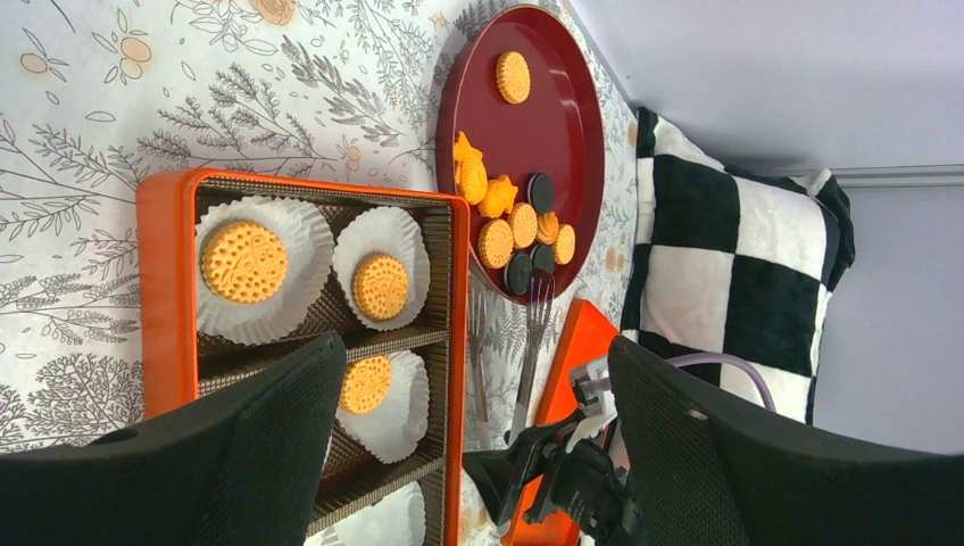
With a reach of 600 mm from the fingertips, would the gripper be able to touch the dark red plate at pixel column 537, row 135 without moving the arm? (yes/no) yes
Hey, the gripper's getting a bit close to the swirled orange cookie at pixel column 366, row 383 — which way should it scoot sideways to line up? left
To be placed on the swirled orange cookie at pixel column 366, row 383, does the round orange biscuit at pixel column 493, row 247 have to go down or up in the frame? down
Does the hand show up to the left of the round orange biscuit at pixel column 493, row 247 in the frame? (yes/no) yes
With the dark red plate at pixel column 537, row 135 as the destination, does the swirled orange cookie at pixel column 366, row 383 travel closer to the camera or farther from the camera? farther
